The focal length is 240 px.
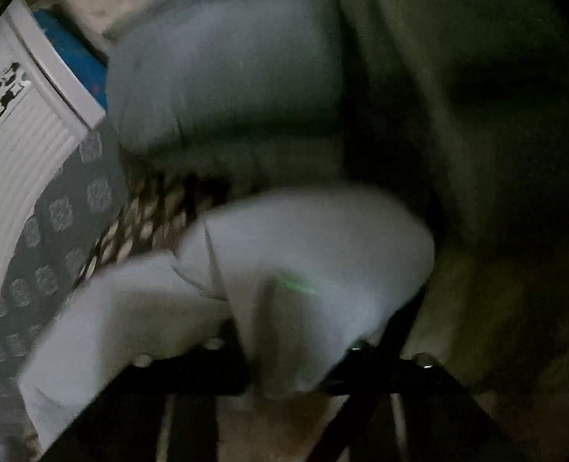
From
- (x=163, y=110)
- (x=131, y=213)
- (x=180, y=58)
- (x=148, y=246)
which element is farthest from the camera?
(x=131, y=213)

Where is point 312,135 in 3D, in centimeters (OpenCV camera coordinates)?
(2.0, -6.8, 16.1)

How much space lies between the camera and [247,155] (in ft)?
0.658

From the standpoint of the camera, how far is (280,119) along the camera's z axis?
0.520 ft

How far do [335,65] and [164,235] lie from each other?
318 mm

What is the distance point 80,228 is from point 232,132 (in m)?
0.562

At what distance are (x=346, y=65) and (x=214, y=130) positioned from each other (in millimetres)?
125

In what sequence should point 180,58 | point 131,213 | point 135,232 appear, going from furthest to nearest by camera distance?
point 131,213 > point 135,232 > point 180,58

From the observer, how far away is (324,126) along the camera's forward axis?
0.151m

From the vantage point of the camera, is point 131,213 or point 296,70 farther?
point 131,213

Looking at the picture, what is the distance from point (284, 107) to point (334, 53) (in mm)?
52

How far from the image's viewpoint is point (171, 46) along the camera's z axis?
0.566 feet

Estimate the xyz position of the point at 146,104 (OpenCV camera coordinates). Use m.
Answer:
(-0.169, -0.157, 0.229)

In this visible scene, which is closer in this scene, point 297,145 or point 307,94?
point 307,94

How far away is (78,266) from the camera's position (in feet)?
1.499

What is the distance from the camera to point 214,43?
141 millimetres

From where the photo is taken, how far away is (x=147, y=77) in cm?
21.4

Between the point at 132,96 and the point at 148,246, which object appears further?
the point at 148,246

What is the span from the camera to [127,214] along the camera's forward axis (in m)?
0.459

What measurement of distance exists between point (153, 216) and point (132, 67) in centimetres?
26.3

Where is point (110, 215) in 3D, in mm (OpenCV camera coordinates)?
(-453, -44, 504)

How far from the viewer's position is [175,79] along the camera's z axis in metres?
0.181

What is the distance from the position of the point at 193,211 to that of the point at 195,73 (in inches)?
8.07
